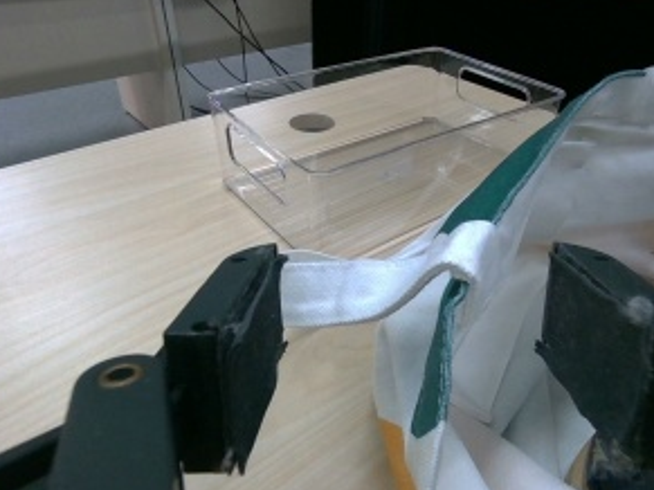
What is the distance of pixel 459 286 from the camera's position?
12.2 cm

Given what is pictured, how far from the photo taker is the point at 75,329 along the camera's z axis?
0.292 metres

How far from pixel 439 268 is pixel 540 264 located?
0.211 metres

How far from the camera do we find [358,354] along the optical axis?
10.77 inches

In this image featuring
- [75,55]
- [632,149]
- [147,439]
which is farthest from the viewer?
[75,55]

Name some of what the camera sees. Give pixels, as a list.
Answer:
- clear bin (371, 142)

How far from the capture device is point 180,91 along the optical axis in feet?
5.523

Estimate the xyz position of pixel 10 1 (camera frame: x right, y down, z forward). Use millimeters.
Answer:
(-805, -625, 1314)

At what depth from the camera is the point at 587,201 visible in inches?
10.34

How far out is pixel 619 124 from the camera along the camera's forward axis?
23.2 cm

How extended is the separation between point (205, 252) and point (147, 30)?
143.4 cm

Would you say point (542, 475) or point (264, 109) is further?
point (264, 109)

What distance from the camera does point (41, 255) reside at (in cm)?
34.8

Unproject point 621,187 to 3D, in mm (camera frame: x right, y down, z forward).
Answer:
(166, -32, 259)

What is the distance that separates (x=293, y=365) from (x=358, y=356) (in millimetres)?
36

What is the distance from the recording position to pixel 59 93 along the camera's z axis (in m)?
2.304

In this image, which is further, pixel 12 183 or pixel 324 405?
pixel 12 183

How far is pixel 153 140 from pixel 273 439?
1.155 feet
